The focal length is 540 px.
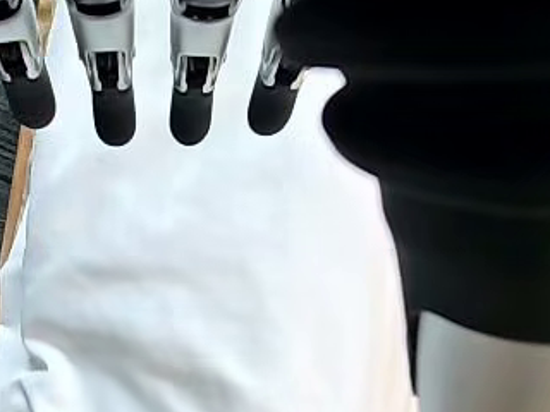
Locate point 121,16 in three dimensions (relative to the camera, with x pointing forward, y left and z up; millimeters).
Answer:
(146, 42, 51)

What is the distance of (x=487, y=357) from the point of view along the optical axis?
0.072 meters

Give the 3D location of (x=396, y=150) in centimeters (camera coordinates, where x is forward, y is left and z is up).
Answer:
(6.3, -1.3, 0.6)

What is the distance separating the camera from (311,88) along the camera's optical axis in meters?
0.314

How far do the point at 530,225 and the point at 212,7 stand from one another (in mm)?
102

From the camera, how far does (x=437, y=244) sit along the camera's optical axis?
68 millimetres

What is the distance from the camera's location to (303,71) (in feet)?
0.543

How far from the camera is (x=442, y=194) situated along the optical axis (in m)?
0.063

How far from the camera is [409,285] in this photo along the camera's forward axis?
0.075m

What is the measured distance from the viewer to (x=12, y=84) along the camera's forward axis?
0.504ft

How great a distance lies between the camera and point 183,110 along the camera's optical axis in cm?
18.5

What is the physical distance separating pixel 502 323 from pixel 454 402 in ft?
0.055

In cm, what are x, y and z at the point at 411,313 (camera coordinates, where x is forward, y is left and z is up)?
(7.8, -1.9, -1.5)

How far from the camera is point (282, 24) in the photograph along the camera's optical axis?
0.208 feet
